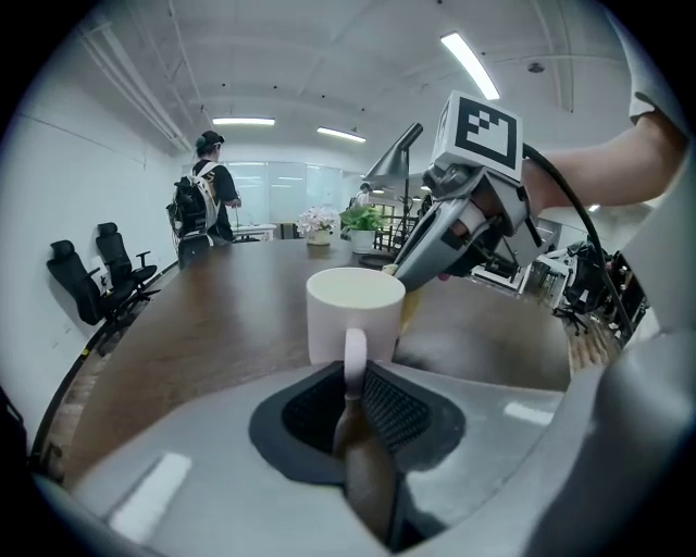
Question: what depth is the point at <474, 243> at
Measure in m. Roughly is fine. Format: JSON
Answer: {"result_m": 0.16}

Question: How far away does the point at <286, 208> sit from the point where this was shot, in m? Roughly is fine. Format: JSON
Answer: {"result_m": 3.81}

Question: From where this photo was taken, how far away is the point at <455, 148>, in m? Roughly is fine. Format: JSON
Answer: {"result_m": 0.09}

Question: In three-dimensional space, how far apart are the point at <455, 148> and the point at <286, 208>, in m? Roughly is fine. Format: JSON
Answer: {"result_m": 4.43}

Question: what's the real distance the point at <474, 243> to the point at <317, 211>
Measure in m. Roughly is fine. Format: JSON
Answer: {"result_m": 0.72}

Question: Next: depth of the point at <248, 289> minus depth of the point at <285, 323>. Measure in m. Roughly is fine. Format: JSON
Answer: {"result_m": 0.09}

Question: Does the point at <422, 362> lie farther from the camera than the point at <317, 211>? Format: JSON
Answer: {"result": false}

